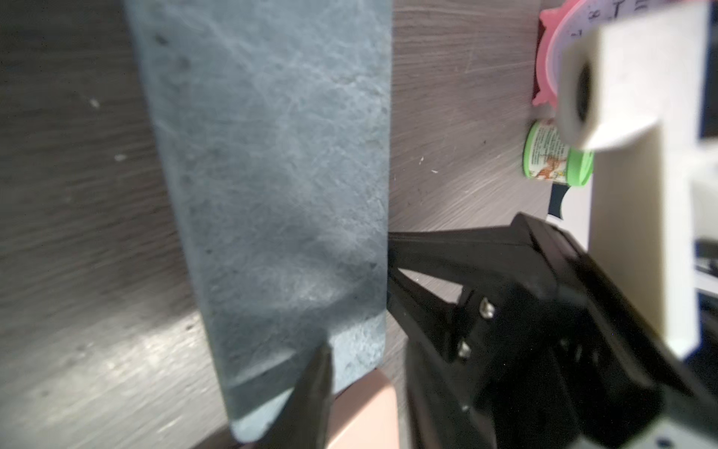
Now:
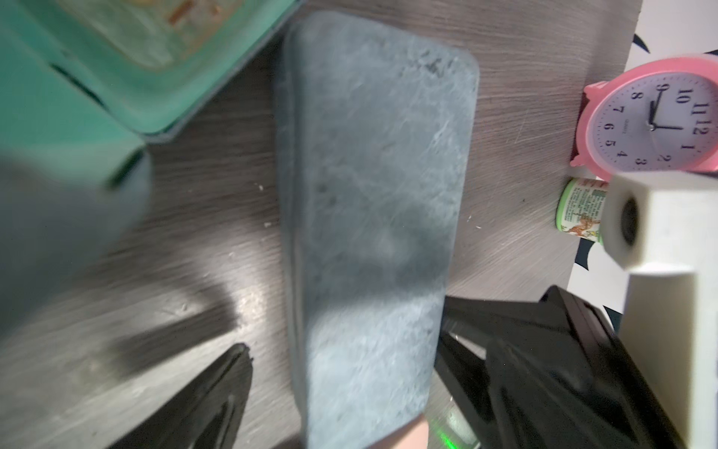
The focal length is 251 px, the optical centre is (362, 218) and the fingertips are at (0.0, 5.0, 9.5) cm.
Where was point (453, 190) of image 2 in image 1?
[377, 76]
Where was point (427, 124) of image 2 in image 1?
out of view
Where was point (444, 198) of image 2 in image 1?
[365, 86]
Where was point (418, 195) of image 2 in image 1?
[325, 76]
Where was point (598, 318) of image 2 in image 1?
[566, 238]
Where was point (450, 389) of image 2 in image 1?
[409, 334]
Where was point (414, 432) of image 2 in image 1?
[378, 398]
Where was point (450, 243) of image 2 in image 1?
[384, 151]
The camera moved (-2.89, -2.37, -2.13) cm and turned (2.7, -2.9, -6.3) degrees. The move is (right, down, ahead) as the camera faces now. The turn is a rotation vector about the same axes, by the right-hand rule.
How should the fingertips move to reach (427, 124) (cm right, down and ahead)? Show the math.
Match in image 1: out of view, so can't triangulate
Depth by eye ≈ 8.8 cm
Right of the camera ≈ 2.2 cm
Down from the camera ≈ -3.1 cm
From the fingertips = (right, down, depth) − fingertips = (2.2, -3.1, 8.8) − (0.0, 5.0, 9.5) = (2.2, -8.1, -0.7) cm
Between the fingers? no
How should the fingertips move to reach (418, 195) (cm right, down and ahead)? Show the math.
Match in image 1: (325, 76)
Lens distortion: small
Corrected for the turn = (325, 76) rotated by (-2.7, 2.9, 6.3) degrees = (353, 89)
Disparity in y = 89 − 195 = -106 px
Pixels from centre = 89 − 218 = -129 px
Depth = (focal length × move down − pixels from centre × move ahead) ÷ disparity = (251 × (-2.37) − (-129) × (-2.13)) ÷ (-106) = (-594.87 − 274.77) ÷ (-106) = -869.64 ÷ (-106) = 8.2 cm
Right of the camera = (x − centre x) × depth ÷ focal length = (418 − 362) × 8.2 ÷ 251 = 1.8 cm
Down from the camera = (y − centre y) × depth ÷ focal length = (195 − 218) × 8.2 ÷ 251 = -0.8 cm
From the fingertips = (right, down, depth) − fingertips = (1.8, -0.8, 8.2) − (0.0, 5.0, 9.5) = (1.8, -5.8, -1.3) cm
Between the fingers? no
